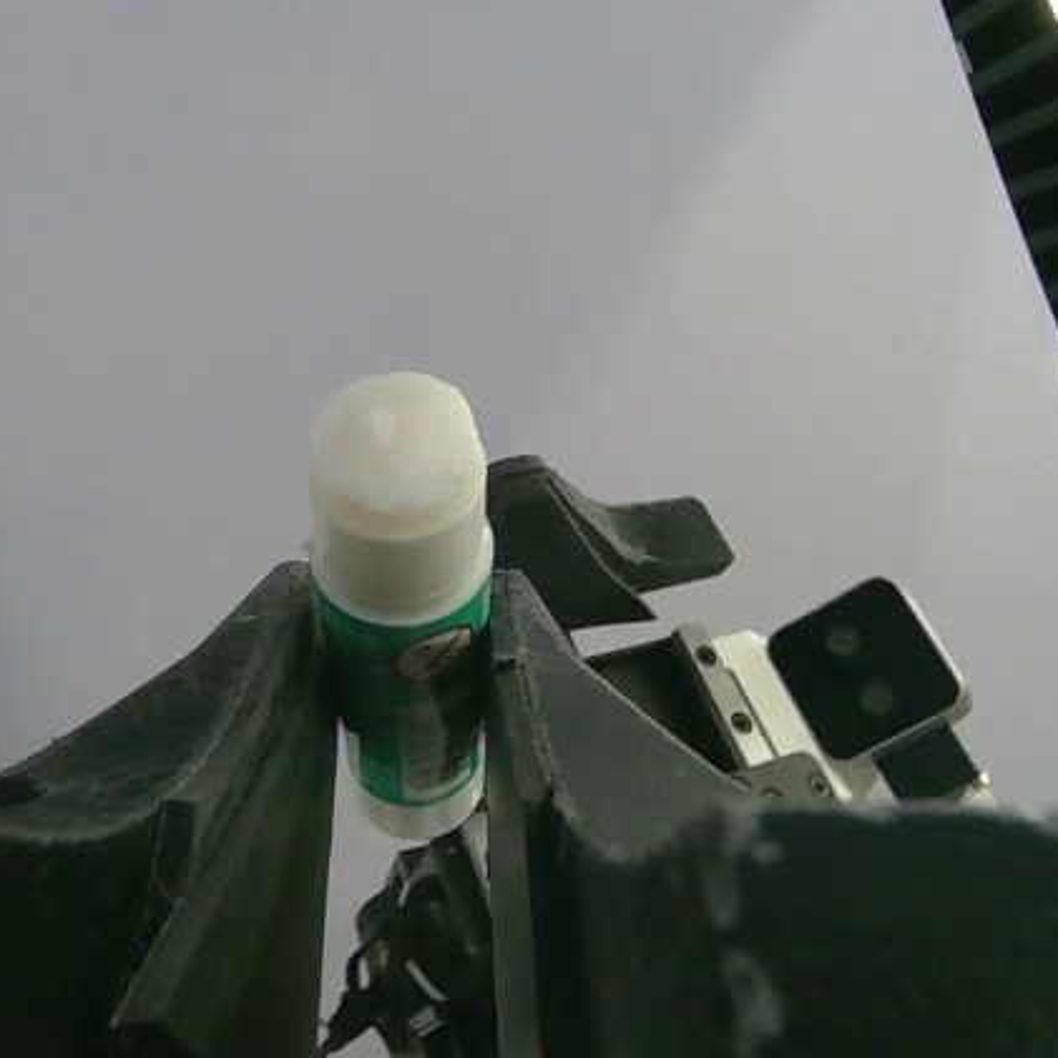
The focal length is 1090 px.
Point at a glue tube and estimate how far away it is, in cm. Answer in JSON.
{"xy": [400, 541], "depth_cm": 10.4}
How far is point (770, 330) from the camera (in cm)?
88.8
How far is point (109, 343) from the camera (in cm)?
85.0
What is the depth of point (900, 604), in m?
0.30
